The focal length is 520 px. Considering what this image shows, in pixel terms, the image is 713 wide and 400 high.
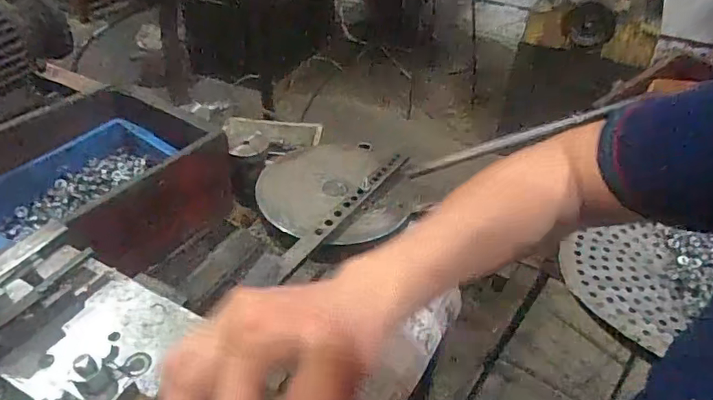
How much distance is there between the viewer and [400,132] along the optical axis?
2674 mm

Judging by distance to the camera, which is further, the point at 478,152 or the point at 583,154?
the point at 478,152

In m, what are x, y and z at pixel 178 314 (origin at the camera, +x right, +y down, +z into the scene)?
(-0.146, 0.094, 0.424)

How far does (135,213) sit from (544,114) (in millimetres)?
2100

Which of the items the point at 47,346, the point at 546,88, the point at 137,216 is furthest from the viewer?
the point at 546,88

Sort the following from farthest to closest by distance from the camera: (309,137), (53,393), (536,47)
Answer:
(536,47) → (309,137) → (53,393)

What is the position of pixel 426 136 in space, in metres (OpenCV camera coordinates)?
(0.358, -0.325, 2.657)

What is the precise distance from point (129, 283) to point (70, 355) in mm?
74

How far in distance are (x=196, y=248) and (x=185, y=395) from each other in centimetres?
53.6

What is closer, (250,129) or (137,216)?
(137,216)

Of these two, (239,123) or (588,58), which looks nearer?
(239,123)

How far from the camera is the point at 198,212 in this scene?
2.557 feet

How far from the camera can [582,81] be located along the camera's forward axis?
7.231 ft

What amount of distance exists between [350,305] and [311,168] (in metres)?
0.411

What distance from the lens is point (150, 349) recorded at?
399 mm

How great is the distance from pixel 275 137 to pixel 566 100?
5.771 ft

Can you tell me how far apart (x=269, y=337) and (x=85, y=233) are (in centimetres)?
56.0

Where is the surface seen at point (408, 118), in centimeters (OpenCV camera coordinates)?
(26.4, -41.2, 261.4)

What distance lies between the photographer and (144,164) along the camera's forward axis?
2.572 feet

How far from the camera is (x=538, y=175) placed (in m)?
0.365

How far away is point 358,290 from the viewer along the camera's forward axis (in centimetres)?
29.0

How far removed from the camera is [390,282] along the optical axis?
0.966 feet

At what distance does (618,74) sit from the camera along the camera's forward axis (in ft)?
7.112
